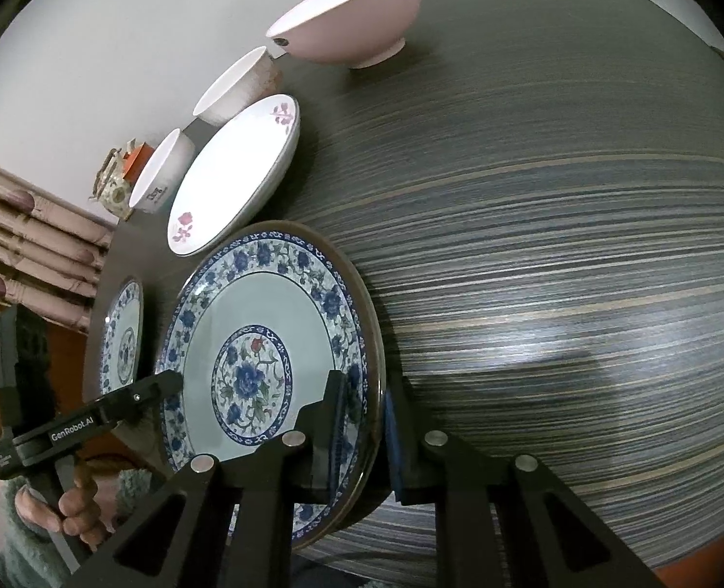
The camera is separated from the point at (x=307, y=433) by eight centimetres.
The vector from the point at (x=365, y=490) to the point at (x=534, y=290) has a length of twelve centimetres.
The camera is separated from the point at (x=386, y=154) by seventeen centimetres.
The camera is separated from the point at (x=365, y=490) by twelve centimetres.
